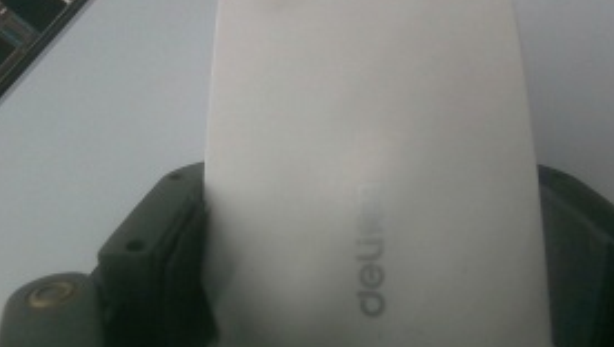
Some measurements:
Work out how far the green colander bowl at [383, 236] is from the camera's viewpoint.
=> Not visible.
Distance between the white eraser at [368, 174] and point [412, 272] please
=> About 1.9 centimetres.
